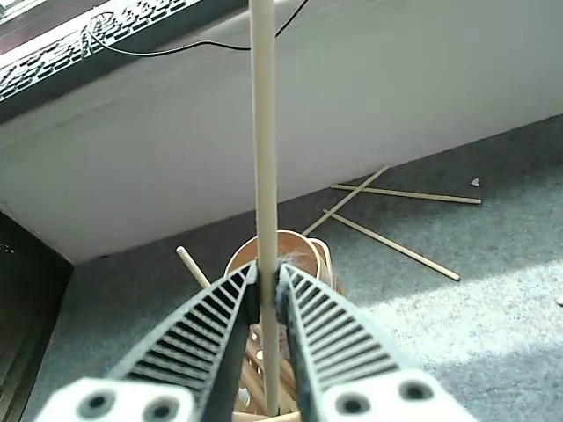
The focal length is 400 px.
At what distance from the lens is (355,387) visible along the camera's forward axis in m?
0.077

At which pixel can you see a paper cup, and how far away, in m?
[299, 251], 0.304 m

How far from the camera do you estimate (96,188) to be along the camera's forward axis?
1.792ft

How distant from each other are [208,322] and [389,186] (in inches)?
18.09

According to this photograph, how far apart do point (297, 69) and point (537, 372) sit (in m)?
0.368

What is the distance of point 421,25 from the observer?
41.0cm

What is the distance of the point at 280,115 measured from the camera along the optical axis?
48.0 cm

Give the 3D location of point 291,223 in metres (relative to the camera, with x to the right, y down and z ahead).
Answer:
(0.014, 0.018, 0.549)

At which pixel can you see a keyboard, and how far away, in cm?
[89,45], 38.6 cm

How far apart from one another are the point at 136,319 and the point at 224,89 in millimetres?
327

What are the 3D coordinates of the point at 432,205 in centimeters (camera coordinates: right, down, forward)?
(18.4, -0.7, 48.5)

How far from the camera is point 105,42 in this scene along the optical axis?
37.4 centimetres

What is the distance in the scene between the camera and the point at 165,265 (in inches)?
23.11

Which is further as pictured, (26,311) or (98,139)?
(26,311)

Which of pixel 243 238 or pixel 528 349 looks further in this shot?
pixel 243 238

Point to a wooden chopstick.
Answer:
(262,132)

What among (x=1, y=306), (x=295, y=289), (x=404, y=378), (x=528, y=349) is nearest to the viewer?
(x=404, y=378)

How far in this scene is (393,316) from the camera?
1.360 feet

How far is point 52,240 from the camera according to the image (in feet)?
2.030

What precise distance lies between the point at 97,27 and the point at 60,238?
1.133 ft
